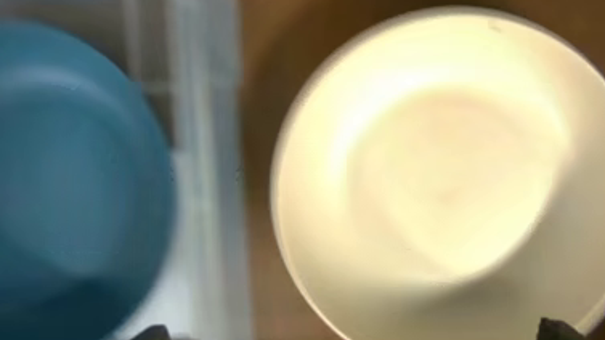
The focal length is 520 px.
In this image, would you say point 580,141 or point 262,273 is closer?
point 580,141

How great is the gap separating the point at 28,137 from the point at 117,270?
105 millimetres

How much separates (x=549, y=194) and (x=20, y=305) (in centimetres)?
33.6

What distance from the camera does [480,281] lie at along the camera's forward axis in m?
0.33

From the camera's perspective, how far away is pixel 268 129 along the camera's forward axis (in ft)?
1.12

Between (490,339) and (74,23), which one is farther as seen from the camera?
(74,23)

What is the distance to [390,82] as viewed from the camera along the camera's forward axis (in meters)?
0.33

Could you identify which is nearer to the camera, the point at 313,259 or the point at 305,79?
the point at 313,259

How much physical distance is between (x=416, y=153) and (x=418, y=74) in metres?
0.05

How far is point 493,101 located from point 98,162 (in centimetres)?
25.5

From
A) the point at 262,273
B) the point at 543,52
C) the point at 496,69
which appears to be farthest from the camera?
the point at 262,273

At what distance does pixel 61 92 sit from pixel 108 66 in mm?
52

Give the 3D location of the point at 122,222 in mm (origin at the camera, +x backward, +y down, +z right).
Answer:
(-335, 33, -111)

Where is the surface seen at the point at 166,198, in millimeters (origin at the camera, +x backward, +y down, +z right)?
(-313, 16, -79)

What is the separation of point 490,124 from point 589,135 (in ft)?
0.19

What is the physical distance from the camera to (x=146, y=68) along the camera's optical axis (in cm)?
34.9

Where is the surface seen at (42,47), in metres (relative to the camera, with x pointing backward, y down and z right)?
(-0.319, -0.073, -0.153)

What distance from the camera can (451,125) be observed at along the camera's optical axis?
0.32 m

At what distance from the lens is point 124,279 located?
1.048ft

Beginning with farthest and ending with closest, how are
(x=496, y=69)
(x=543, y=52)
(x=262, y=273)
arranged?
(x=262, y=273) → (x=496, y=69) → (x=543, y=52)

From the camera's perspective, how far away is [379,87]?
32.7cm

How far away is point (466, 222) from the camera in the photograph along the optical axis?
1.074ft

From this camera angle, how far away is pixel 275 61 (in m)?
0.34
